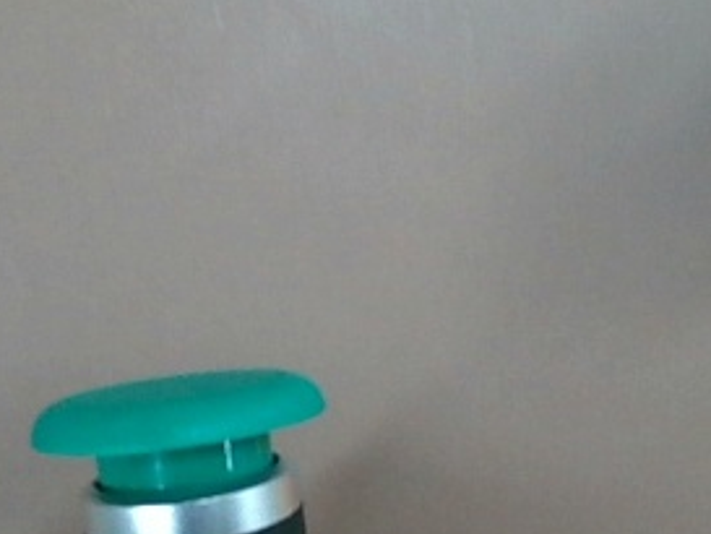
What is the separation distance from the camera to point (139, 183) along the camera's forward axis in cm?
31.5

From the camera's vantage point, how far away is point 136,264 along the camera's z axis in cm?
31.7

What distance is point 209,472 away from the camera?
12.7 centimetres

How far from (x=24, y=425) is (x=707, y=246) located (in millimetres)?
226

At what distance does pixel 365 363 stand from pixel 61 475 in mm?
106

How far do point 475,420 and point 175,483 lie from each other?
213 mm

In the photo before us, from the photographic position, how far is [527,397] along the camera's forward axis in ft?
1.08

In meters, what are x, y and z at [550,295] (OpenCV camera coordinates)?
(0.062, 0.010, 0.327)

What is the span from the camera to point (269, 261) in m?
0.32

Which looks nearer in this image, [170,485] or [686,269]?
[170,485]

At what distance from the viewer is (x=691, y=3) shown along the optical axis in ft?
1.06

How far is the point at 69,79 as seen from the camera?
31.1 centimetres

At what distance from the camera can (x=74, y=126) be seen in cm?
31.2

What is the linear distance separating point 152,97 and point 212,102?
0.72 inches

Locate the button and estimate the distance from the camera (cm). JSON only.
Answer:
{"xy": [183, 431], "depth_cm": 12.4}

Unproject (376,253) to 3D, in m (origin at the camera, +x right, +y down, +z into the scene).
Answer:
(0.006, -0.003, 0.322)

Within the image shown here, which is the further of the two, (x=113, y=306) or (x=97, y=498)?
(x=113, y=306)

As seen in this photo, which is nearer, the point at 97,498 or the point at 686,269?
the point at 97,498
